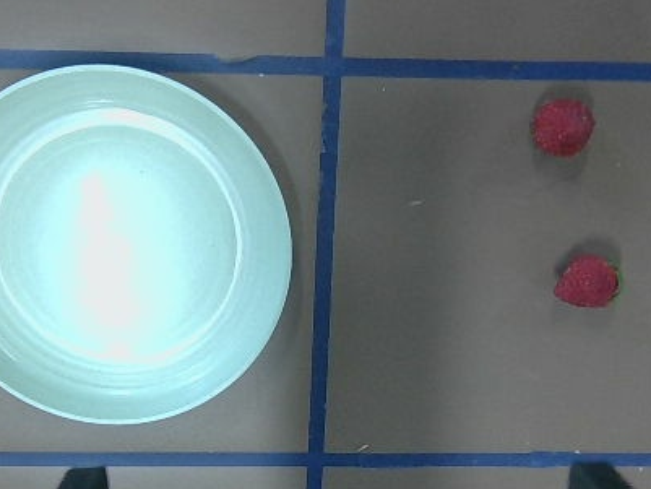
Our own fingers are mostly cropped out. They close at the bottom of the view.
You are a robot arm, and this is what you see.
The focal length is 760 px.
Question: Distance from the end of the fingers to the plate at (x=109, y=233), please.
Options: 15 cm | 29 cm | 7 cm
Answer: 29 cm

